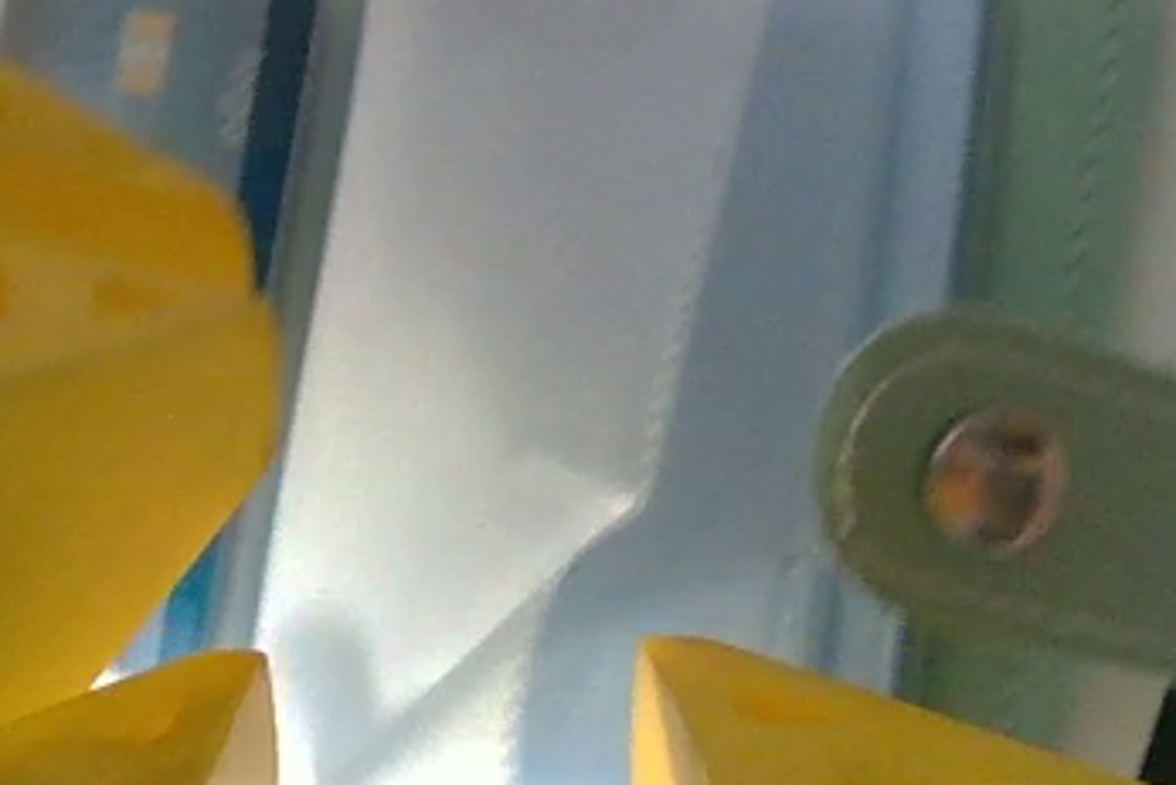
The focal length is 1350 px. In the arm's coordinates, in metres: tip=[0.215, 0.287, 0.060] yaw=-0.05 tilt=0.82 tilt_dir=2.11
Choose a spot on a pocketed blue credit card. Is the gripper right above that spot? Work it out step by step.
Pocketed blue credit card: at (188, 62)
Going straight down, the gripper lands at: (697, 642)
Offset right in the picture ≈ -0.057 m
Offset up in the picture ≈ 0.067 m
Picture right, in the arm's axes = (cos(yaw), sin(yaw)) = (cos(-0.05), sin(-0.05)) = (0.999, -0.050)
Picture up, in the arm's axes = (-sin(yaw), cos(yaw)) = (0.050, 0.999)
Move = offset right · picture right + offset up · picture up = -0.057 · (0.999, -0.050) + 0.067 · (0.050, 0.999) = (-0.054, 0.070) m
New position = tip + move = (0.215, 0.287) + (-0.054, 0.070) = (0.161, 0.357) m
Distance to move = √((-0.054)² + 0.070²) = 0.088 m
Lined up (within 0.02 m)? 0.088 ≥ 0.02, so no
